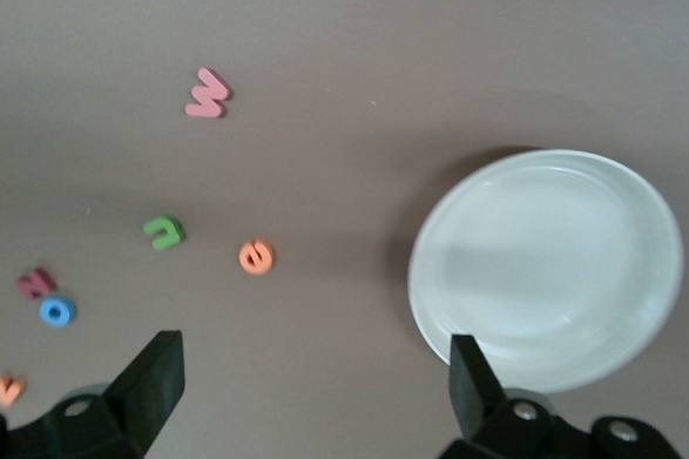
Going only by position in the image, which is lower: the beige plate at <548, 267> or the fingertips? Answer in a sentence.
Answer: The fingertips are lower in the image.
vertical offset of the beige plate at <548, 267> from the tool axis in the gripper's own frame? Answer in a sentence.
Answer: The TCP, moving up or down in the gripper's own frame to center on the beige plate at <548, 267>, needs to go 0.031 metres down.
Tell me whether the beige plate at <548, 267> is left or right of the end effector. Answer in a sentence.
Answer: Horizontally, the beige plate at <548, 267> is offset from the gripper to the right.
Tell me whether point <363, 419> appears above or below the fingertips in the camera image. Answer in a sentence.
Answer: In the camera image, point <363, 419> is below the fingertips.
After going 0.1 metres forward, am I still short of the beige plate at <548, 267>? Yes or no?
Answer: Yes
